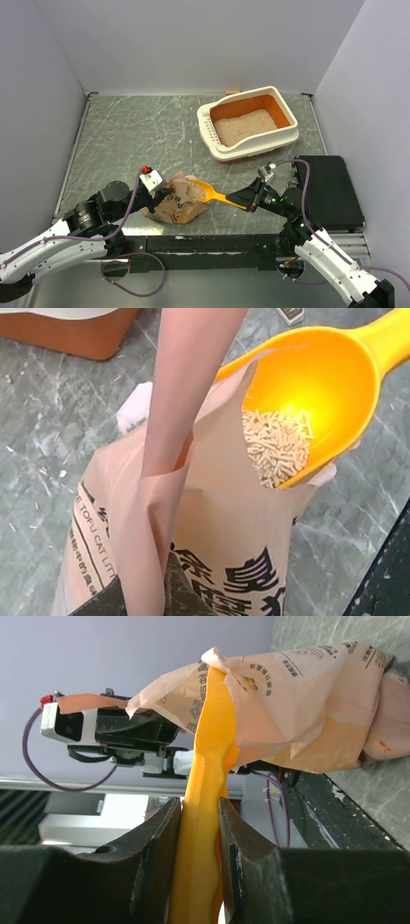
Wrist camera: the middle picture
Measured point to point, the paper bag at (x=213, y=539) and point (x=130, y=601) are 0.056 meters apart.
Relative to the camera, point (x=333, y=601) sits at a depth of 0.351 meters.
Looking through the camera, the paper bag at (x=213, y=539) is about 0.148 meters away.
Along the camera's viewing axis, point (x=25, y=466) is 0.397 meters out.
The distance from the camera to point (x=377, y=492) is 0.397 meters.
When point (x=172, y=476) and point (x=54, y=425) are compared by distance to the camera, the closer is point (x=172, y=476).
